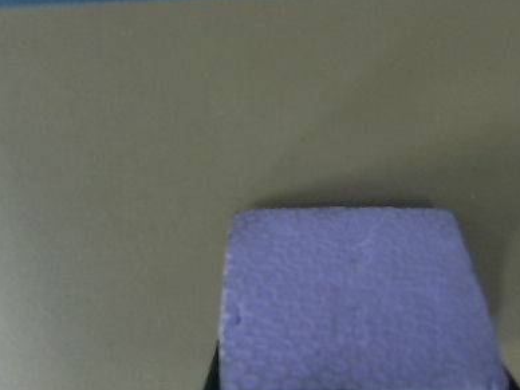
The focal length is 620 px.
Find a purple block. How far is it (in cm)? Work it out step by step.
Position in the image: (361, 355)
Edge pixels: (220, 337), (493, 337)
Apparent size = 493 - 220 = 273 px
True size ~ 5.7 cm
Depth = focal length * true size / apparent size = 620 * 5.7 / 273 = 12.9 cm
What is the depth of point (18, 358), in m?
0.192
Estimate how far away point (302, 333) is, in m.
0.130
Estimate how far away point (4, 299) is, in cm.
18.1
